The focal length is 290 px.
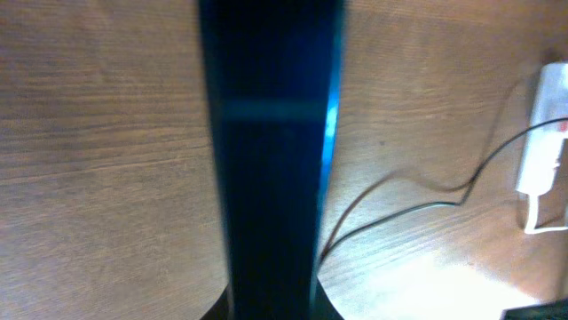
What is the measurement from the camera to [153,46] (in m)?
0.175

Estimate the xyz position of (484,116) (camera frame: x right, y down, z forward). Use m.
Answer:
(0.267, -0.059, 0.382)

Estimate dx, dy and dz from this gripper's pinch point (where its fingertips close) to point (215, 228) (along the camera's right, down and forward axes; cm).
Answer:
(-5.3, 1.8, 12.8)

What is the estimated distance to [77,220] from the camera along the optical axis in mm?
176

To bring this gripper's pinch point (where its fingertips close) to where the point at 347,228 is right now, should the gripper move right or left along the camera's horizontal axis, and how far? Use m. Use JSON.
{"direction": "right", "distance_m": 0.065}

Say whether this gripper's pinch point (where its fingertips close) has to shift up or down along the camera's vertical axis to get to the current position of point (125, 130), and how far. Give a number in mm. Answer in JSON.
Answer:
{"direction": "up", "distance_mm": 53}

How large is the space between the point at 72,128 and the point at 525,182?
611mm

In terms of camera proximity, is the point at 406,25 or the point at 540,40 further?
the point at 540,40

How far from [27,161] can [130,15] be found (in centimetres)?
10.0

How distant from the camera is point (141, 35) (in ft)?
0.560

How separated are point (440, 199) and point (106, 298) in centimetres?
37.4

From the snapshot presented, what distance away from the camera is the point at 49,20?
0.490 feet

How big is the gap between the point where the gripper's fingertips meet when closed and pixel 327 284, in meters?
0.232

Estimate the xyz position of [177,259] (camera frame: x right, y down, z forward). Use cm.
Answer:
(-8.0, 7.3, 21.3)

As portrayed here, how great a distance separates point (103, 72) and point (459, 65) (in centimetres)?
35.4

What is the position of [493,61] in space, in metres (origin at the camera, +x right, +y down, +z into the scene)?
(0.265, -0.126, 0.364)

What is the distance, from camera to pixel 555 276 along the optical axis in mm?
718

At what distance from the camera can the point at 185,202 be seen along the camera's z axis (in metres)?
0.207

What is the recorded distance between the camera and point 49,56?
0.500ft

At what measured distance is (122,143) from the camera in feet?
0.587

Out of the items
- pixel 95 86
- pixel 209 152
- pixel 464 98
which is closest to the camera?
pixel 95 86

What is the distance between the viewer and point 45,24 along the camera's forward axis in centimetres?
14.9

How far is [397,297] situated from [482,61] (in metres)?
0.316

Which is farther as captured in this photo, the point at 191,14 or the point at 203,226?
the point at 203,226

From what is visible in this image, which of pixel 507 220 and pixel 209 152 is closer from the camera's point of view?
pixel 209 152

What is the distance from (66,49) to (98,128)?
45mm

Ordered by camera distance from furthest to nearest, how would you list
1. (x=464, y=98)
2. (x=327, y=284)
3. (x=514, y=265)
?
(x=514, y=265)
(x=464, y=98)
(x=327, y=284)
